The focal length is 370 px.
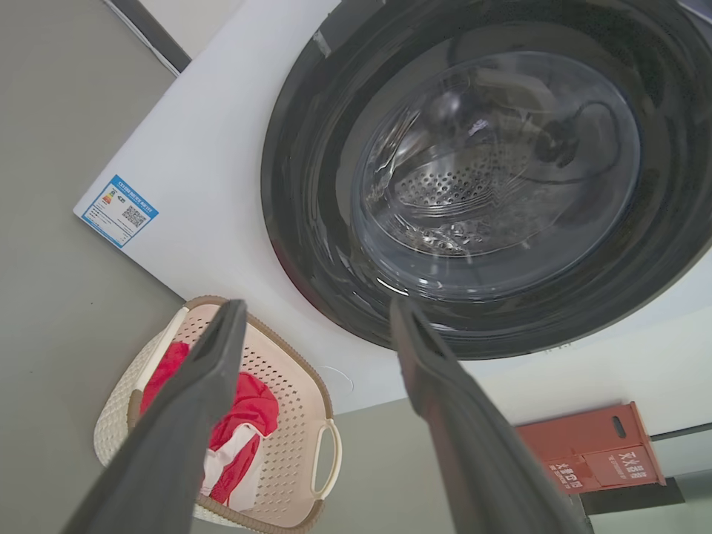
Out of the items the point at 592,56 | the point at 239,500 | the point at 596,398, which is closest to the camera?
the point at 592,56

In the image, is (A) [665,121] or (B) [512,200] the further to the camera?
(B) [512,200]

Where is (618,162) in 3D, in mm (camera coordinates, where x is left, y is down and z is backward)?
(-271, -108, -386)

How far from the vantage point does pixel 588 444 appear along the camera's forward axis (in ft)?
4.489

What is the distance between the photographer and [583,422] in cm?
143.3

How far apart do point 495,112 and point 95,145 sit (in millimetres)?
599

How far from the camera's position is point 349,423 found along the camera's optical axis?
802mm

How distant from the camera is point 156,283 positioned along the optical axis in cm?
54.0

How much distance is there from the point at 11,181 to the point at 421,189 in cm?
54.2

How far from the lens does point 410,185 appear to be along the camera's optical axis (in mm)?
454

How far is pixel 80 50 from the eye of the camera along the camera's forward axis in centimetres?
58.7

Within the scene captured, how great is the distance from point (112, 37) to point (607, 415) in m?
1.910

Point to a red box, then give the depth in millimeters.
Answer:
(592, 452), 1344 millimeters

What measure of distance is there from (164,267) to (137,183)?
0.446ft

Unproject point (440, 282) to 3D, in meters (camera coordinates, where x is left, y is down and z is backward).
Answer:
(-0.116, 0.020, -0.521)

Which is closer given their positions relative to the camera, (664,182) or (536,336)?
(664,182)

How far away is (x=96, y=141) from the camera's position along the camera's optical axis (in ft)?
1.801

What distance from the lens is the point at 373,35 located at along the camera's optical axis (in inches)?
11.75
